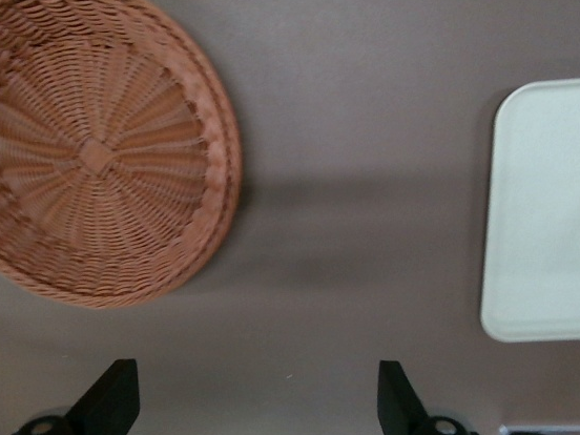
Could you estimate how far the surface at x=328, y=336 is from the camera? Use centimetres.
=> 45.9 centimetres
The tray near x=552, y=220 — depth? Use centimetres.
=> 40.6 centimetres
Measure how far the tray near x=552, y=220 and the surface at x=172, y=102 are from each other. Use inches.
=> 15.3 inches
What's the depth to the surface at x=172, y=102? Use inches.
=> 15.2 inches
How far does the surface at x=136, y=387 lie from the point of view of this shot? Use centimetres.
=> 14.6 centimetres
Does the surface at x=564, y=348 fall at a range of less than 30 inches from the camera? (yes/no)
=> yes
